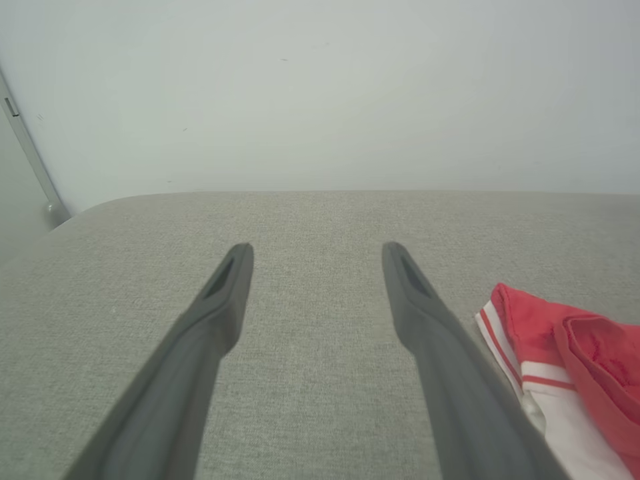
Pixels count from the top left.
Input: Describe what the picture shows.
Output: Two grey gripper fingers reach over a grey fabric-like surface in front of a white wall, with a red and white piece of cloth at the lower right.
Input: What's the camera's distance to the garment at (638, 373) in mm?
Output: The garment at (638, 373) is at a depth of 159mm.
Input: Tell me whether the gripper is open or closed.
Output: The gripper is open.
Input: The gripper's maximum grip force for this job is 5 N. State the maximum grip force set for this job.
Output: 5 N
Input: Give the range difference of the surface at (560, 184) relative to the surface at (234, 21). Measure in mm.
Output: With the surface at (234, 21) set to zero depth, the surface at (560, 184) sits at 105mm.
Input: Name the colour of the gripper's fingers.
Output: Grey
